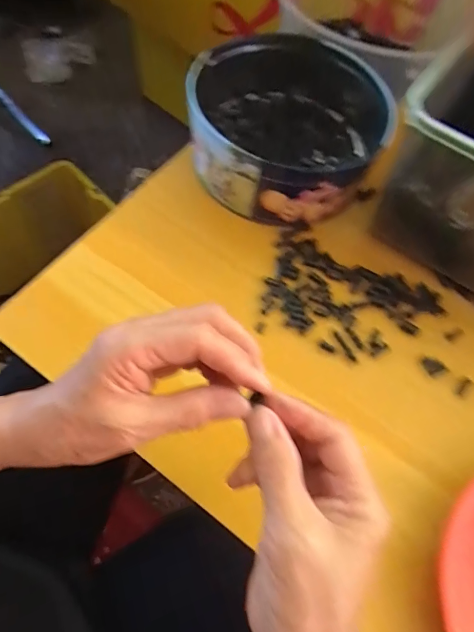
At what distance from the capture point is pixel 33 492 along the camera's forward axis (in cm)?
41.4

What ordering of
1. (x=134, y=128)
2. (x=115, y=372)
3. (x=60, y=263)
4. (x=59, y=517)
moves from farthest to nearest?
(x=134, y=128)
(x=59, y=517)
(x=60, y=263)
(x=115, y=372)

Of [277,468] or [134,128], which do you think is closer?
[277,468]

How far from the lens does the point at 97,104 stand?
3.852 feet

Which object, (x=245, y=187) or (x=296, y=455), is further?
(x=245, y=187)

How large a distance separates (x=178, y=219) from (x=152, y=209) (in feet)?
0.087

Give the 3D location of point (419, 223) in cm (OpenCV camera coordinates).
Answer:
(16.2, -8.1, 33.3)

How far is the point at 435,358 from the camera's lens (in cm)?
33.3

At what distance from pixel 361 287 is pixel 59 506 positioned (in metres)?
0.404

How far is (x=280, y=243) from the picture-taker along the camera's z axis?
372mm

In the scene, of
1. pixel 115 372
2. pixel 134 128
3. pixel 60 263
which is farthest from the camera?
pixel 134 128

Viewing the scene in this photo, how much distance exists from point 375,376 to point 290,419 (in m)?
0.148

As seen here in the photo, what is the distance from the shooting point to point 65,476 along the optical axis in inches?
16.84

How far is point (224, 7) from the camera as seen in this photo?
2.160 feet

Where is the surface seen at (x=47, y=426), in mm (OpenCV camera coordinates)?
(-100, 58, 198)

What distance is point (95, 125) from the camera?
3.983 feet

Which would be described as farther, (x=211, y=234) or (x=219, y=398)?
(x=211, y=234)

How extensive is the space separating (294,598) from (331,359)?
0.628ft

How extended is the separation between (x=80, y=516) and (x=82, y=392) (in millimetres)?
317

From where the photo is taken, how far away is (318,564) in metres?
0.174

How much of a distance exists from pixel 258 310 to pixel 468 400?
0.194 m

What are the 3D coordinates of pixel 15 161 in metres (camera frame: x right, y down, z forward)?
(-0.741, -0.516, 1.260)

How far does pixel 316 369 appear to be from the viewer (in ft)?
1.068
